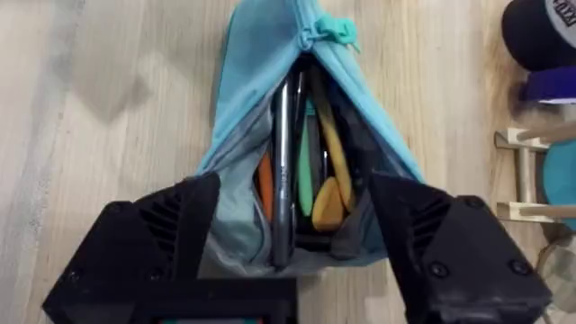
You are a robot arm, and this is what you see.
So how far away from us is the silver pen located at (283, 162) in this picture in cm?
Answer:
22.7
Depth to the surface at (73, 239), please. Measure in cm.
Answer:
23.6
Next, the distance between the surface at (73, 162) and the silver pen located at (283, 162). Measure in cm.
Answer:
15.8
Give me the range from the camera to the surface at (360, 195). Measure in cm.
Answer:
22.8
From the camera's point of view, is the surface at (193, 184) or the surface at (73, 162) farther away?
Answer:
surface at (73, 162)
